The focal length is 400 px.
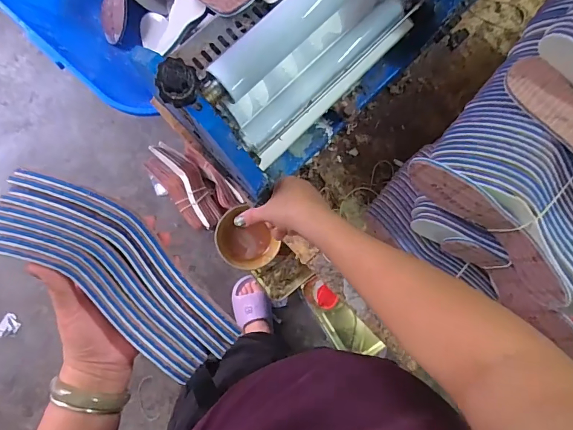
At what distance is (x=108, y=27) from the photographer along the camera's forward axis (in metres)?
0.872

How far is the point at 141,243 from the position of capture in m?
0.324

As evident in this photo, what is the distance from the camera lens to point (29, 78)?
52.17 inches

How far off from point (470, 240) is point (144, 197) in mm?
1120

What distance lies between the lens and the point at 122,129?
132.7 centimetres

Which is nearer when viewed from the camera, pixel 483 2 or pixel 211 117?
pixel 211 117

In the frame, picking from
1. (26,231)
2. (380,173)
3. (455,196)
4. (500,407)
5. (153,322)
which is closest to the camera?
(500,407)

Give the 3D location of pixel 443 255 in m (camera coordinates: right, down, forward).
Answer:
(0.221, 0.057, 0.563)

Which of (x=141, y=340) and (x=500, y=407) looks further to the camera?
(x=141, y=340)

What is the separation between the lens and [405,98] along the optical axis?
66.4 centimetres

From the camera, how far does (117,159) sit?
4.357 ft

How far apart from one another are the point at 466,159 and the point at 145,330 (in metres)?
0.371

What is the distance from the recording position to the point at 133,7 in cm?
86.9

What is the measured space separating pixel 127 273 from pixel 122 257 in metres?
0.015

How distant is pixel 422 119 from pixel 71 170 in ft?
3.669

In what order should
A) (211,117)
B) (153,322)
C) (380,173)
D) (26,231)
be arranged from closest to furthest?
(26,231)
(153,322)
(211,117)
(380,173)

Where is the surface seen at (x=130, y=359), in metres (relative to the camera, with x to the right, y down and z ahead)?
(-0.150, 0.139, 0.384)

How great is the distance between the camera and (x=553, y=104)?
43.0cm

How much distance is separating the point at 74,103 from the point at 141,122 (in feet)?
0.722

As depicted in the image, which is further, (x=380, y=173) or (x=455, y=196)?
(x=380, y=173)

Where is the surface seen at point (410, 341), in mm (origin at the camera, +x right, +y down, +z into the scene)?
(107, 109, 344)

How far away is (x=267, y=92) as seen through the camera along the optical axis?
20.23 inches

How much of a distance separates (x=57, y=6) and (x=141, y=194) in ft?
2.034
